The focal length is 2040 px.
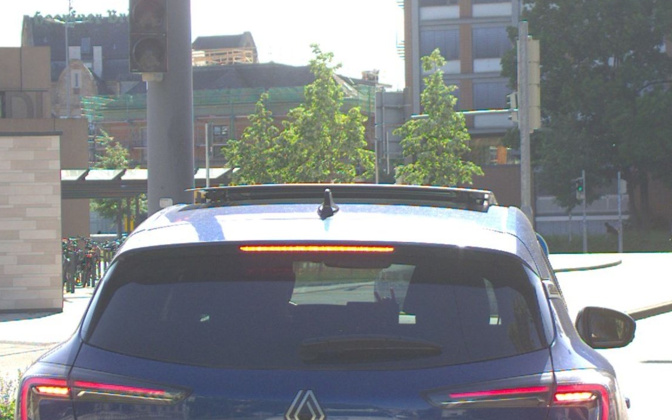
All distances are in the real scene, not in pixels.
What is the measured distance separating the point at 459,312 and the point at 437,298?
0.58 feet

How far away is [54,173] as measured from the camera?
32571 mm

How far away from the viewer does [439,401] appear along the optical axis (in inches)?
195

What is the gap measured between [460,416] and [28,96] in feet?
217

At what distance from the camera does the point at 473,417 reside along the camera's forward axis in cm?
501

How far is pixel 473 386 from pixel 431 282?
0.33 m

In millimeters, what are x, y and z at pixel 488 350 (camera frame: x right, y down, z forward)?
(376, 343, 5036)

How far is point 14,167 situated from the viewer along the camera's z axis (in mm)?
32412

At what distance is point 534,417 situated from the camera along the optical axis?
4.99m

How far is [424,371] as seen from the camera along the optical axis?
498 centimetres

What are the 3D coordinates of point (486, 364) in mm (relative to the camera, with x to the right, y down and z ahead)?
(369, 378, 5012)

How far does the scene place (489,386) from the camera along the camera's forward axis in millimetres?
4980

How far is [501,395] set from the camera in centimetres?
498

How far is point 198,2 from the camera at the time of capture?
14415mm

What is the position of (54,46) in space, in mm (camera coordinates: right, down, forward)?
(-9703, -5592, 70324)
